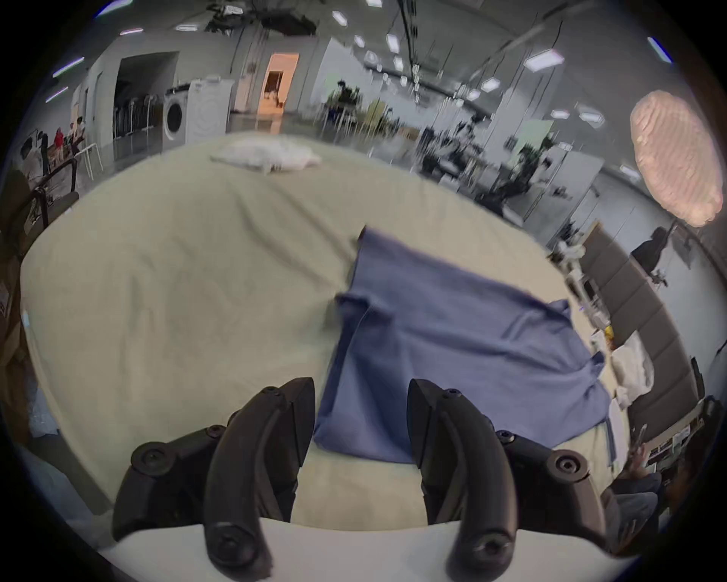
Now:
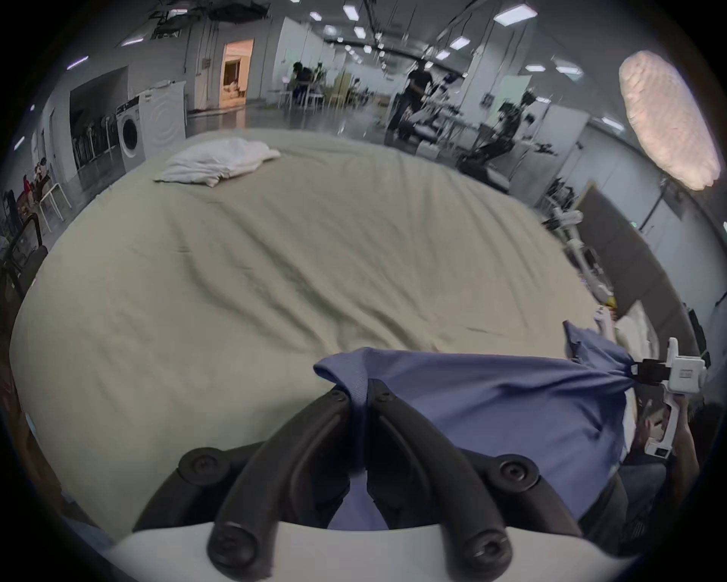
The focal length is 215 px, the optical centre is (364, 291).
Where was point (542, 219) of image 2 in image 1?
[548, 253]
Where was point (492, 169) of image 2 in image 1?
[507, 208]
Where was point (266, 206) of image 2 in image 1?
[313, 196]
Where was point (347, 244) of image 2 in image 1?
[375, 233]
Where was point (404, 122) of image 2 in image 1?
[430, 156]
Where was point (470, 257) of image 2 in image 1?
[472, 262]
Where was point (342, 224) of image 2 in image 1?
[372, 219]
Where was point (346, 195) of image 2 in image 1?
[376, 201]
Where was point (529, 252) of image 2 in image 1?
[527, 273]
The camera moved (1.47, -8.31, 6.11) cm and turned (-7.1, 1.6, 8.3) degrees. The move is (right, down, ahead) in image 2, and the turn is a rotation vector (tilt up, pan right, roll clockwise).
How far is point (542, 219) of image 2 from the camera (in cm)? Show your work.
Match in image 1: (548, 253)
Lens distortion: too large to triangulate
Depth ≈ 75.6 cm
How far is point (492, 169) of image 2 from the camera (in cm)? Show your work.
Match in image 1: (507, 208)
Lens distortion: too large to triangulate
Depth ≈ 205.5 cm
